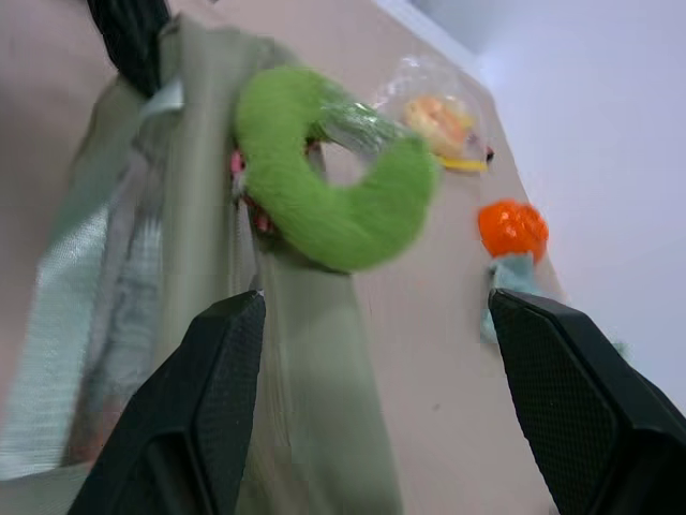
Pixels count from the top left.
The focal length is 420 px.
Of the spot at (x=500, y=299) and the spot at (x=404, y=167), the camera is farther from the spot at (x=404, y=167).
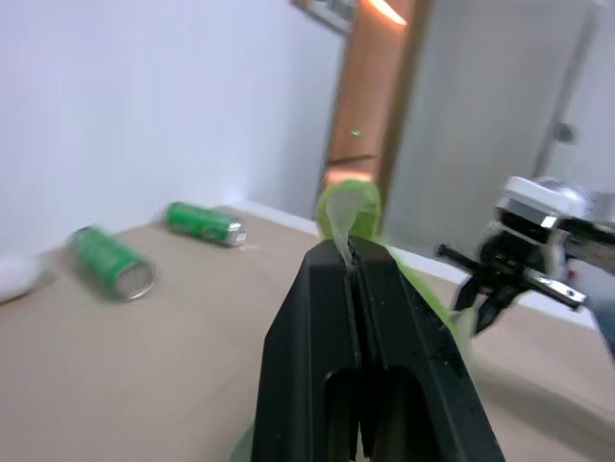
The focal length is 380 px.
Of the spot at (x=238, y=119) and the spot at (x=566, y=397), the camera is farther from the spot at (x=238, y=119).
